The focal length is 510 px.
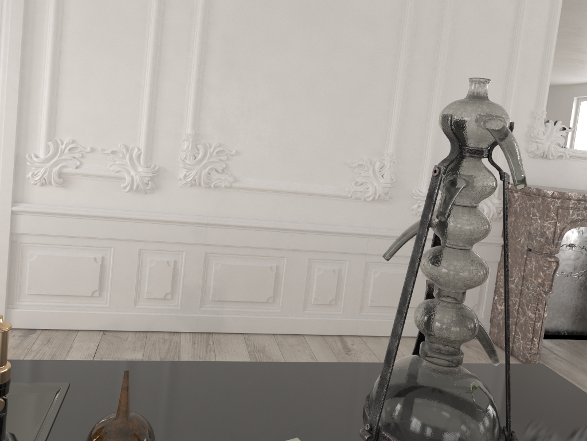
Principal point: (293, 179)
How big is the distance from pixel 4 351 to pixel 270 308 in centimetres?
293

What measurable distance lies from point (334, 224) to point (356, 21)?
1.42 m

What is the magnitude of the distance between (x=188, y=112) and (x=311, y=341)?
70.5 inches

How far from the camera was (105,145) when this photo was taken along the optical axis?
10.6ft

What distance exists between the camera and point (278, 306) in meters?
3.61

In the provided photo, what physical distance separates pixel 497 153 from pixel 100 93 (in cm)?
287

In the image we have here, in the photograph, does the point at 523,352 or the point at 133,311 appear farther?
the point at 523,352

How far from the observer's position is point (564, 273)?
4.23 metres

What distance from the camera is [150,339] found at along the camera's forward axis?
10.9 ft

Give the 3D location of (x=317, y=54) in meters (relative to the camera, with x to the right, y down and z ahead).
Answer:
(0.17, -0.86, 3.48)

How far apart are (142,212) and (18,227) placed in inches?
29.6

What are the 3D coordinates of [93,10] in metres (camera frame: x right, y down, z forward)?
(-1.24, -1.05, 3.14)

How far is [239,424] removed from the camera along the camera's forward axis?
0.93 m

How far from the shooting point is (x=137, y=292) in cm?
339

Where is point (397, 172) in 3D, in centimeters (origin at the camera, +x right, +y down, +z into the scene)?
(76, -5, 370)

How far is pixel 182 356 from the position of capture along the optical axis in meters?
3.12

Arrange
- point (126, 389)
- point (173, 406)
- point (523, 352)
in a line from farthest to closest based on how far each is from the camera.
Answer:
1. point (523, 352)
2. point (173, 406)
3. point (126, 389)

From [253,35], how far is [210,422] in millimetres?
2821

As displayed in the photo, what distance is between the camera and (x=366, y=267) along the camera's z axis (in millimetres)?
3721

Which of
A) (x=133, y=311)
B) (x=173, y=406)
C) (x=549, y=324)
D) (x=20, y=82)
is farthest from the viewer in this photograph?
(x=549, y=324)

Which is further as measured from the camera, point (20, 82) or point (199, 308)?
point (199, 308)

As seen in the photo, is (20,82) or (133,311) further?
(133,311)

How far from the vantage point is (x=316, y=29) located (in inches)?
136
